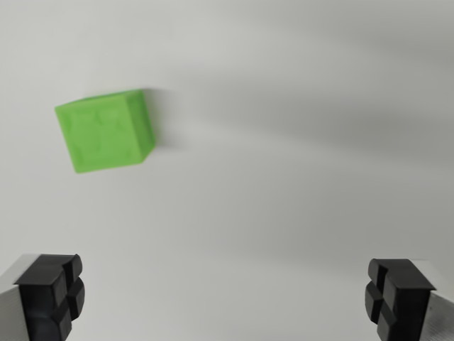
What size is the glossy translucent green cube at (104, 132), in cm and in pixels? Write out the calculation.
True size ≈ 7.1 cm
Edges: (66, 141), (150, 122)
Size in the image = √((150 - 66)² + (141 - 122)²) = 86 px
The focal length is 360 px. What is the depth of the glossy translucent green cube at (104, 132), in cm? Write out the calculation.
Depth = focal length × true size / size in the image = 360 × 7.1 / 86 = 29.7 cm
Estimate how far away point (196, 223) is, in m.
0.358
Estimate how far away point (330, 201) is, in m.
0.349
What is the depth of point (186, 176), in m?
0.344
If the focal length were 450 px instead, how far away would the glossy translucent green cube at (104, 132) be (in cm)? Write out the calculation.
Depth = focal length × true size / size in the image = 450 × 7.1 / 86 = 37.2 cm
